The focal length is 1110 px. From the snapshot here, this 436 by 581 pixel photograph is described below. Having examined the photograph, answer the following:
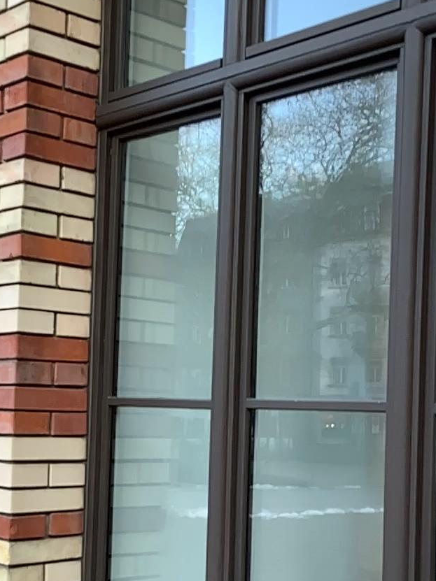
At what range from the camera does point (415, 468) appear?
2299 mm

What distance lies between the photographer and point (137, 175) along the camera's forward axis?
11.4 ft

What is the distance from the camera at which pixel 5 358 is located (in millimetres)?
3107

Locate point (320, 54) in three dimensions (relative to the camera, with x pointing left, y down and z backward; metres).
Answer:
(-0.24, -0.54, -2.60)

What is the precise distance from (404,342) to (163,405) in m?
1.24

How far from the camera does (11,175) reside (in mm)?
3200

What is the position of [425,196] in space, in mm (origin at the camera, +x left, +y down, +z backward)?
(-433, -196, -2338)

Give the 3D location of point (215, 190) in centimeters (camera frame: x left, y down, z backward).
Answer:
(1, -25, -282)

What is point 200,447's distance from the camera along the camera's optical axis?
3.45 meters

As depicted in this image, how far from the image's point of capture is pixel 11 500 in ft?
9.99

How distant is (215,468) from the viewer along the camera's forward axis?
2.73m

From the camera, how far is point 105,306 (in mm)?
3234

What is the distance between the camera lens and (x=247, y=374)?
2771mm
